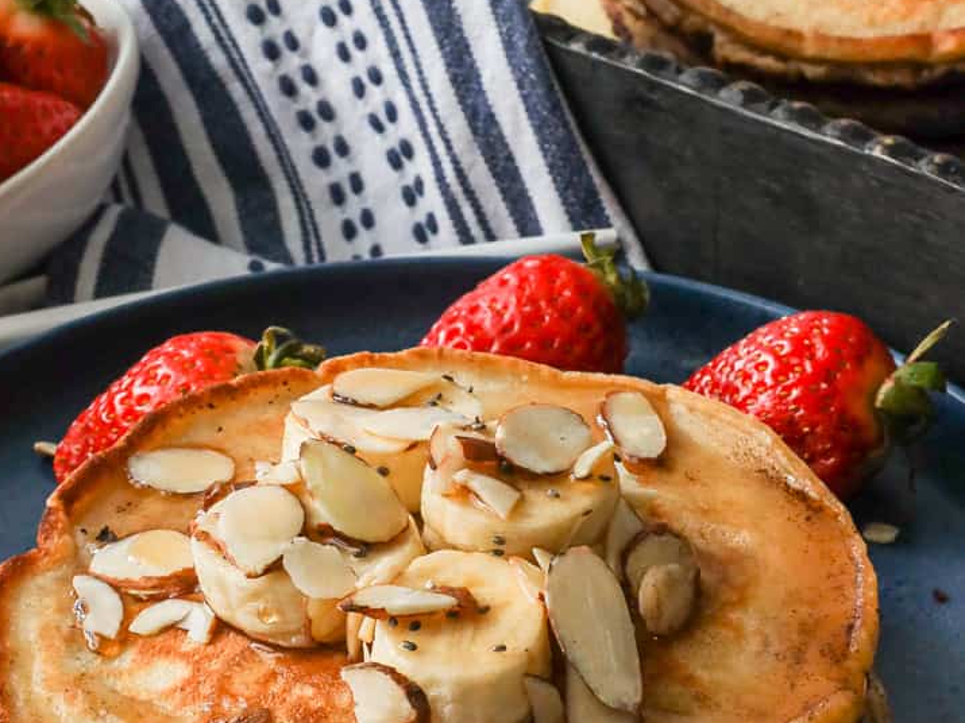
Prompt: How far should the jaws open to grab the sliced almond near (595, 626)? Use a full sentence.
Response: The sliced almond near (595, 626) has a width of 1.0cm.

